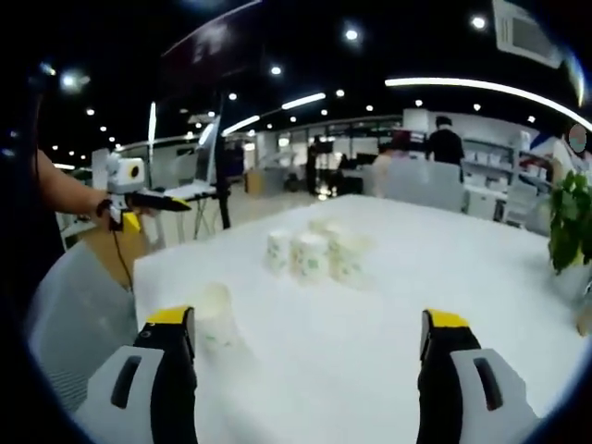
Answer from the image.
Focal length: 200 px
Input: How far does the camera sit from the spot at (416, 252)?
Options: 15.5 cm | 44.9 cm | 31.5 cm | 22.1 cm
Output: 44.9 cm
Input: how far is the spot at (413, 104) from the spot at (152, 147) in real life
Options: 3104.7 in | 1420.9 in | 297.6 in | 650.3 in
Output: 297.6 in
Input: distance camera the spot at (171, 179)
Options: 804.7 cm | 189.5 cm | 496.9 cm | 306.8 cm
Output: 496.9 cm
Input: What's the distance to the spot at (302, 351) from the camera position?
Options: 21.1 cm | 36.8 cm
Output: 21.1 cm
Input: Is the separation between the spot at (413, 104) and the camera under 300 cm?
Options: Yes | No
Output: No
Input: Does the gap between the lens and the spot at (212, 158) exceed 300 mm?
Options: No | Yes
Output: Yes
